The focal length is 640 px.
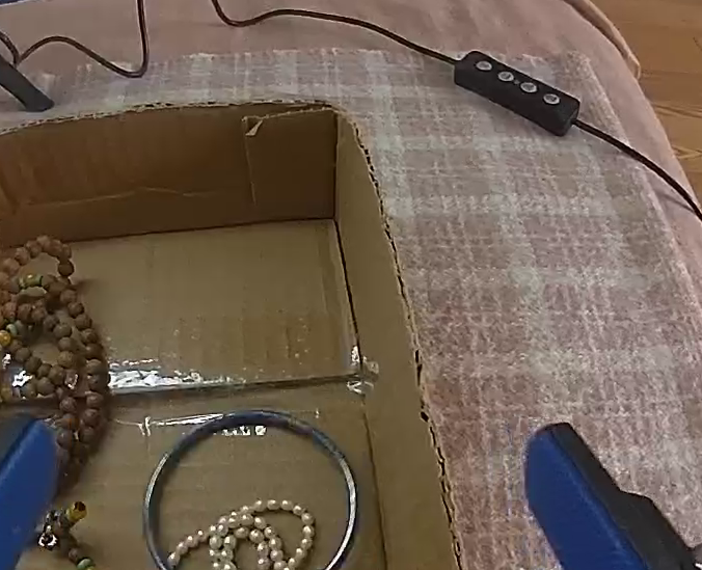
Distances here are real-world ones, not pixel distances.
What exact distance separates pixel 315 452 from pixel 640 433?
121 mm

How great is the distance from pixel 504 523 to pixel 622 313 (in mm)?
103

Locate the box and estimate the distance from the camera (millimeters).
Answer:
(373,283), 212 millimeters

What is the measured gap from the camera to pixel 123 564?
187 mm

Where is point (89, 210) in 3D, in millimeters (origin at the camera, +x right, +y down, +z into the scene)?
(-110, -31, 252)

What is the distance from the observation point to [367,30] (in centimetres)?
36.5

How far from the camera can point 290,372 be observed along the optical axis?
0.23m

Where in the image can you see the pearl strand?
(254,566)

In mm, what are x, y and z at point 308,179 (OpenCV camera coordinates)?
(-17, -42, 253)

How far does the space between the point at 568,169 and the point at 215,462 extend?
0.21m

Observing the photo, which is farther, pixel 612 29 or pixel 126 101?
pixel 612 29

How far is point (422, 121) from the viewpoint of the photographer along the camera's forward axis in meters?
0.32

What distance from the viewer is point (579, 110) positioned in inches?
12.71

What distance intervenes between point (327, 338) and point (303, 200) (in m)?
0.06

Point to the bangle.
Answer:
[249, 509]

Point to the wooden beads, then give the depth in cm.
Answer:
[26, 363], 21.8 cm

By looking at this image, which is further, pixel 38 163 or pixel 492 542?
pixel 38 163

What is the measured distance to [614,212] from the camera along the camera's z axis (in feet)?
0.93

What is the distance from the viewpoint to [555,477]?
4.12 inches

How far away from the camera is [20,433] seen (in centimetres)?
9.8

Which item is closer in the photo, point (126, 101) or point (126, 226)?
point (126, 226)
